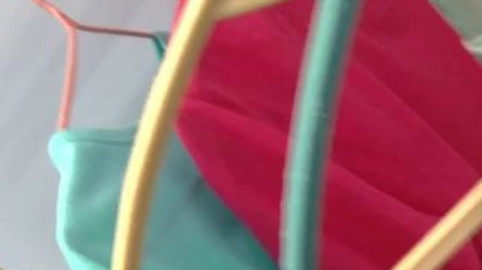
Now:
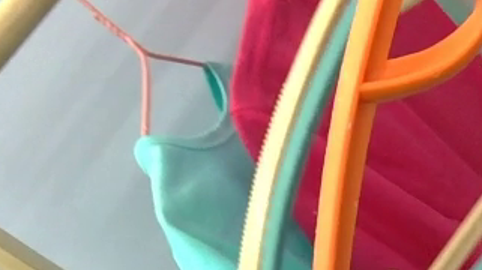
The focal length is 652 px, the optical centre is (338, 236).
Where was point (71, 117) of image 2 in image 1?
[14, 94]
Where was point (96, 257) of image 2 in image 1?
[52, 246]
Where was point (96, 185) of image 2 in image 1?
[47, 168]
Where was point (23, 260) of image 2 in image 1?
out of view
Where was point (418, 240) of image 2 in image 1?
[388, 242]
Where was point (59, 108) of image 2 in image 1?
[0, 85]
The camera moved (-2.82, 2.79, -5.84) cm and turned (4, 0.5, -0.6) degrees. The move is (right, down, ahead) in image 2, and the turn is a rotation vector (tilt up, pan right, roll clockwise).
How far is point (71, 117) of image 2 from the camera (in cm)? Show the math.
Match in image 1: (14, 94)
Lens distortion: small
Without the rotation = (14, 94) rotated by (-4, -0.5, 0.6) degrees = (12, 137)
Shift in x = 12 - 71 = -59 px
Pixels from centre = 12 - 338 = -326 px
Depth = (focal length * move right - pixels from centre * move ahead) / shift = (652 * (-2.82) - (-326) * (-5.84)) / (-59) = (-1838.64 - 1903.84) / (-59) = -3742.48 / (-59) = 63.4 cm
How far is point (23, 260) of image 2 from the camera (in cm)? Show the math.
Match in image 1: out of view, so can't triangulate
Depth ~ 48.0 cm
